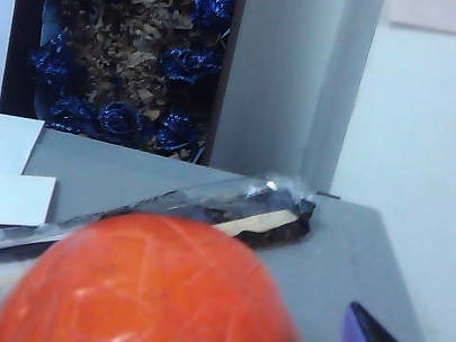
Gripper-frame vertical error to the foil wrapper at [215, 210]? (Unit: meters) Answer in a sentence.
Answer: The up/down move of the end effector in its own frame that lines it up with the foil wrapper at [215, 210] is 0.094 m down.
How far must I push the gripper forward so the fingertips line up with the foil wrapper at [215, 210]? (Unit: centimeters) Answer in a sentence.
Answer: The gripper's remaining advance to be level with the foil wrapper at [215, 210] is 13.0 cm.
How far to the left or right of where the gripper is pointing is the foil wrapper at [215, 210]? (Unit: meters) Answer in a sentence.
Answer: Laterally, the foil wrapper at [215, 210] lies away from the gripper tips by 0.016 m to the right.
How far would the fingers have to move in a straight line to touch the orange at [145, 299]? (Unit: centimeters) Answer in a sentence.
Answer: The distance separating the orange at [145, 299] from the fingertips is 0.4 cm.
